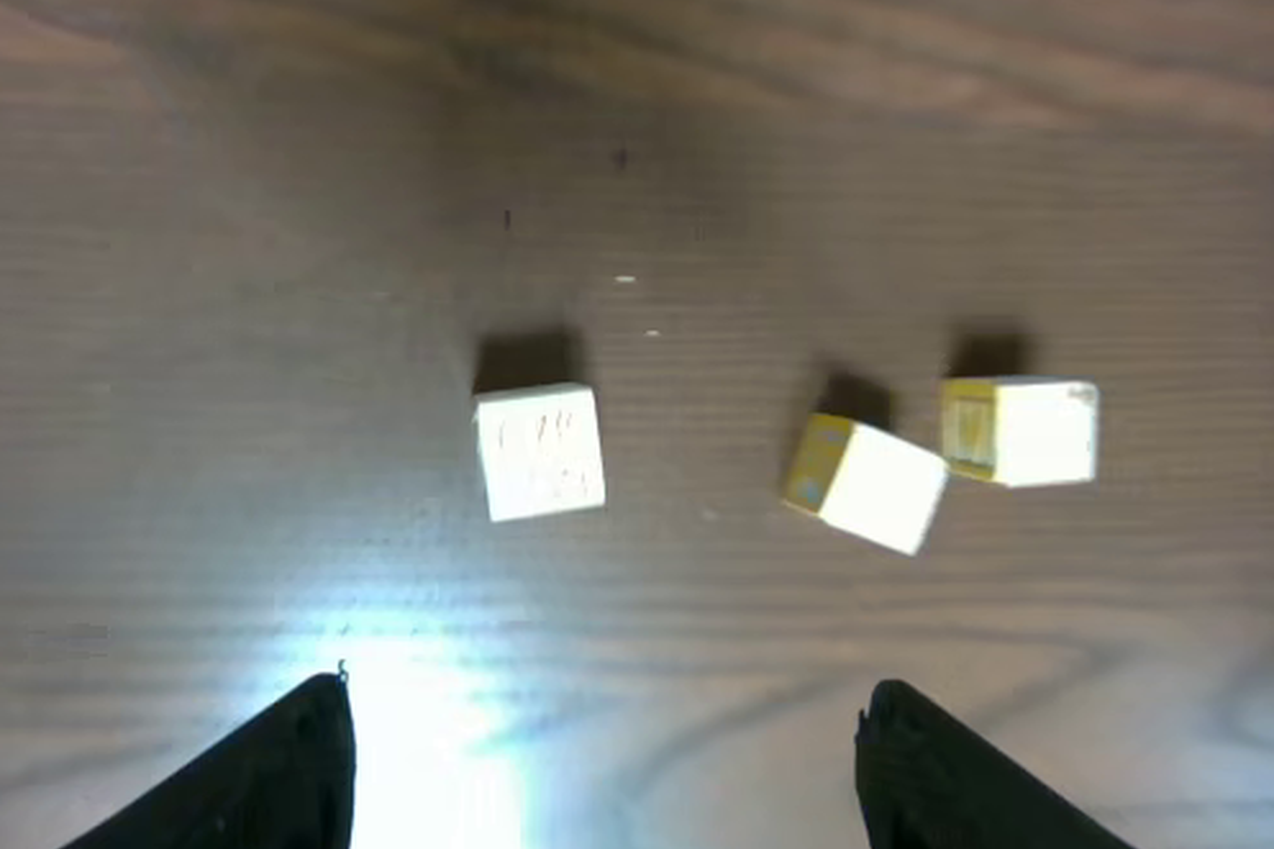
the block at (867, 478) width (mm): 29
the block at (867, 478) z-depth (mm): 233
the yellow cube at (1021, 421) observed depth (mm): 243
